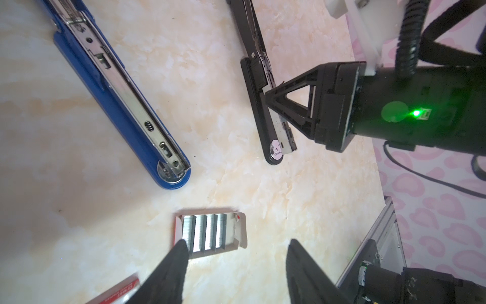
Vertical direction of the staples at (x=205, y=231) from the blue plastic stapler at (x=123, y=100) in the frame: down
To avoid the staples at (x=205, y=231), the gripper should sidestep right.
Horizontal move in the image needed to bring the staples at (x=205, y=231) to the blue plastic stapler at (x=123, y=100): left.
